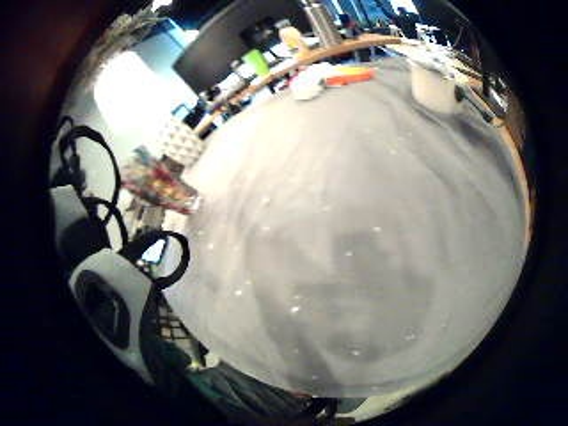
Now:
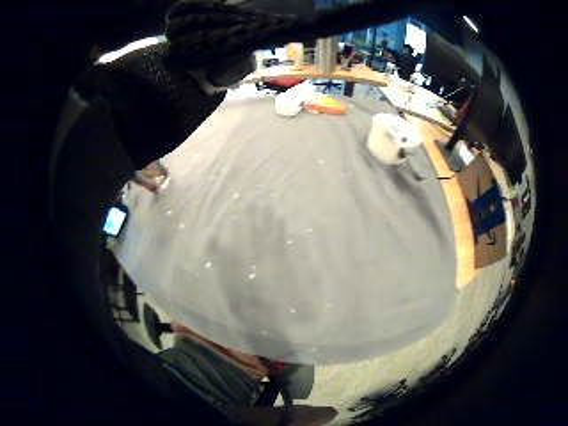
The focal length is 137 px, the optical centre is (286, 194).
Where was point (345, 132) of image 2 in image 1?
[382, 92]
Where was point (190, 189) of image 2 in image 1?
[219, 203]
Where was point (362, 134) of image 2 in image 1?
[403, 89]
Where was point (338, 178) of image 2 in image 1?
[397, 144]
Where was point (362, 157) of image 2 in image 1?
[416, 111]
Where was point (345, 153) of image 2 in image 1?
[393, 113]
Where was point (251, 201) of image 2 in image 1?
[285, 203]
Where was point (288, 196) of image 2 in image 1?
[334, 185]
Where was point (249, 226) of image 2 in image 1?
[286, 237]
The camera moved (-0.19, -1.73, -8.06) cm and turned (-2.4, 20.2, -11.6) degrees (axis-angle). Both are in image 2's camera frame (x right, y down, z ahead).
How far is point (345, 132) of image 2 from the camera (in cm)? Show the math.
Same point in image 1: (382, 92)
Lens distortion: too large to triangulate
Depth ≈ 35.4 cm
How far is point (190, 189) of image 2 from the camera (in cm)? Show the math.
Same point in image 1: (219, 203)
Lens distortion: too large to triangulate
Depth ≈ 29.9 cm
